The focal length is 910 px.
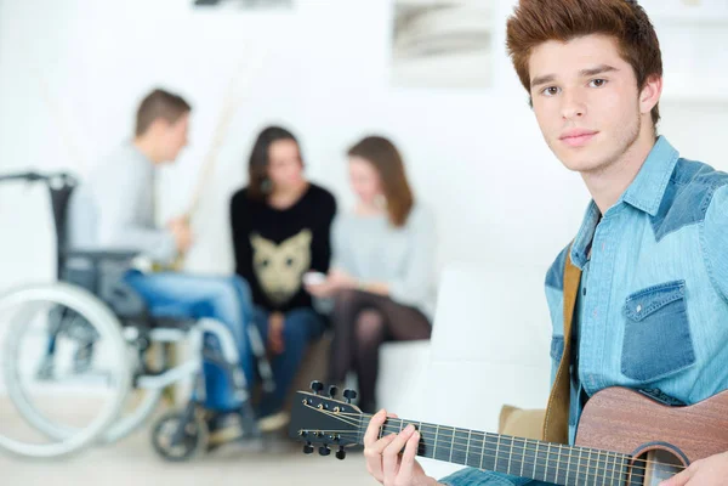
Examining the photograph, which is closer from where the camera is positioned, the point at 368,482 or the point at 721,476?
the point at 721,476

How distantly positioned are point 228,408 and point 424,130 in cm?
153

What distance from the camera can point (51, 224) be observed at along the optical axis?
4234mm

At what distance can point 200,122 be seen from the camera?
4.24 metres

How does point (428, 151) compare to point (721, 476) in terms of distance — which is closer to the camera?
point (721, 476)

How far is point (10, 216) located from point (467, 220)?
2.14m

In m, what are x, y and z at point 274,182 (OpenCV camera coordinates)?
(-0.39, -0.27, 4.04)

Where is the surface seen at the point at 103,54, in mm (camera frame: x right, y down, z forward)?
(-1212, -878, 4258)

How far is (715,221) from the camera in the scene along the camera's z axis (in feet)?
4.31

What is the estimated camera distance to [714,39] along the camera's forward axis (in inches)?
148

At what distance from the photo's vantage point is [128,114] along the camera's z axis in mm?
4258

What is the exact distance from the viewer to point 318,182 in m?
4.16

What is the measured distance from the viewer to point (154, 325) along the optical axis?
3.54 m

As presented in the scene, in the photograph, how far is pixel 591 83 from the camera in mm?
1443

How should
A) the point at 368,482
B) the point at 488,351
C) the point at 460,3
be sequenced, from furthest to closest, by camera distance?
1. the point at 460,3
2. the point at 368,482
3. the point at 488,351

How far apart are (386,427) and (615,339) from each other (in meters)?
0.38

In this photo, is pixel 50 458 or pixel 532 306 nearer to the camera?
pixel 532 306

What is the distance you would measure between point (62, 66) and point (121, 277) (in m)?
1.25

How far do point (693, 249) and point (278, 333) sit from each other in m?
2.78

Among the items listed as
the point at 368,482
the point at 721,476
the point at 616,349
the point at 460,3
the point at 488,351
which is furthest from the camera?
the point at 460,3

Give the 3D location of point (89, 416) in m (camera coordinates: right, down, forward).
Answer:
(-1.22, 0.77, 4.05)

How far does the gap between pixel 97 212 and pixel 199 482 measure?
120cm

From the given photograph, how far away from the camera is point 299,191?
4059mm
